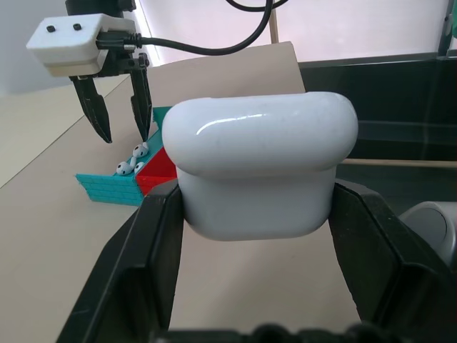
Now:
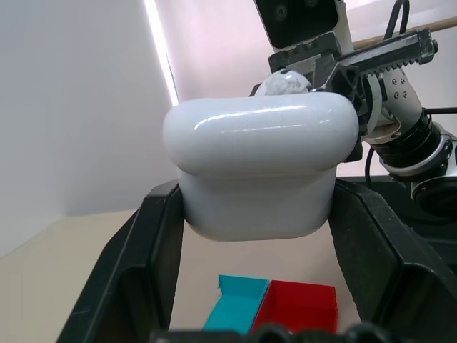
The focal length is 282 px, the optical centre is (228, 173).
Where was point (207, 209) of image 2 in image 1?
moved
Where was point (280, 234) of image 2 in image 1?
on the gripper
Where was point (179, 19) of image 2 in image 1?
out of view
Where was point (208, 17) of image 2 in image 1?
out of view
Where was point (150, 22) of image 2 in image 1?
out of view
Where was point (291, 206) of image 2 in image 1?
moved
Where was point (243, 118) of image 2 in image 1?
moved
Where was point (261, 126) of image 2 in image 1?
moved
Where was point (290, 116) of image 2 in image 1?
moved
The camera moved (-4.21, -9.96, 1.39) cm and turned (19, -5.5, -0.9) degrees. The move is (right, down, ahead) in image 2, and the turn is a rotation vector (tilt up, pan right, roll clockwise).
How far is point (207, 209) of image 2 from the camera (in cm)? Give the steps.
Same point in image 1: it moved, so can't triangulate
Depth ≈ 9.0 cm
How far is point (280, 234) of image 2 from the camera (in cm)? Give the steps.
Same point in image 1: it moves with the camera, so can't triangulate
Depth ≈ 9.3 cm
